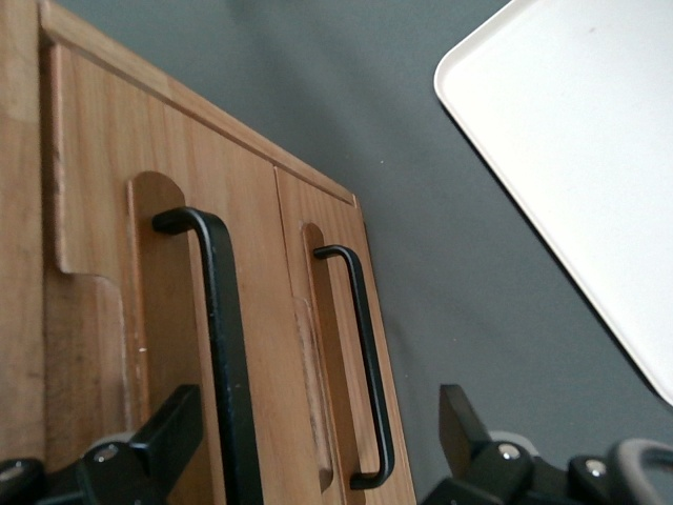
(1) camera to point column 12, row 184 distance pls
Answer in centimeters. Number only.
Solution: 12.7
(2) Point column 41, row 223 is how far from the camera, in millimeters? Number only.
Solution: 132
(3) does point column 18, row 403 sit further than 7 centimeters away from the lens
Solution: Yep
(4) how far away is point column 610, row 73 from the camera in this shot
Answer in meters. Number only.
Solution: 0.346
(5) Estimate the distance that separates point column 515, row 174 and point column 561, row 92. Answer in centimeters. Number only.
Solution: 8.2
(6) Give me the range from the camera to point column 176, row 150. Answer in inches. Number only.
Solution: 7.8
